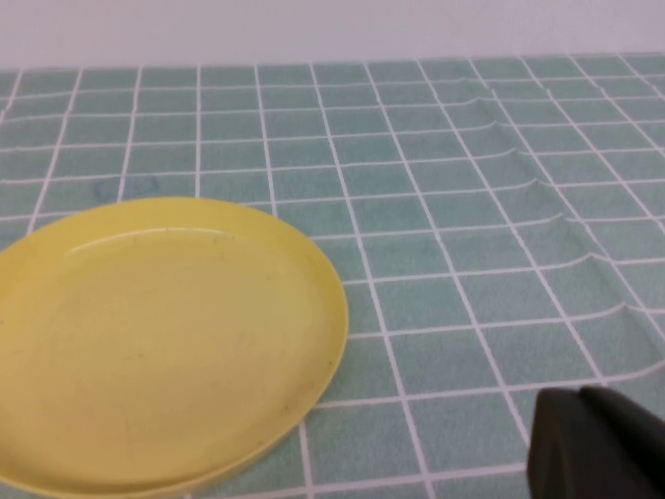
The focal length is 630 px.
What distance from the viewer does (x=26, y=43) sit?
0.480 metres

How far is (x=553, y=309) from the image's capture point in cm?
32.5

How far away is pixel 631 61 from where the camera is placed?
0.554 m

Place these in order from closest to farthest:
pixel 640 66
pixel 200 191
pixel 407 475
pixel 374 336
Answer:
1. pixel 407 475
2. pixel 374 336
3. pixel 200 191
4. pixel 640 66

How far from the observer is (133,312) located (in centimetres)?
31.1

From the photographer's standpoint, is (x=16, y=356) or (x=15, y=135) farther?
(x=15, y=135)

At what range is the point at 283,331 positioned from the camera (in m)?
0.305

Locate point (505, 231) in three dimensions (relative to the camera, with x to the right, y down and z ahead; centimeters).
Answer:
(10.7, -1.5, 37.1)

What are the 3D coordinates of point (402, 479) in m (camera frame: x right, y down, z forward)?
(0.031, 0.089, 0.251)

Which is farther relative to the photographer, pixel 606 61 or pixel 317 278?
pixel 606 61

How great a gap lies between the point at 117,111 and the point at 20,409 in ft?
0.821

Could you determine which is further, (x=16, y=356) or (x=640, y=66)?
(x=640, y=66)

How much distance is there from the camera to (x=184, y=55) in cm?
50.1

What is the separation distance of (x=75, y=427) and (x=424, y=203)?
0.231 metres

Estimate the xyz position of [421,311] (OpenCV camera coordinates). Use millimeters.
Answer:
(49, 28, 318)

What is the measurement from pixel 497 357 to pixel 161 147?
256 mm

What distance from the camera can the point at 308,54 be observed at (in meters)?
0.515

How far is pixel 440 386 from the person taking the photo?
28.5 cm

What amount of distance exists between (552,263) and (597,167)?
0.377 feet

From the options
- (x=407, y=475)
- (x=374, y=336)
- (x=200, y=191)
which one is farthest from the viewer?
(x=200, y=191)

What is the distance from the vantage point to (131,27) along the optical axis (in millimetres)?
481

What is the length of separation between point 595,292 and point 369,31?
0.939 ft

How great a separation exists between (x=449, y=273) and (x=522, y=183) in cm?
10.7
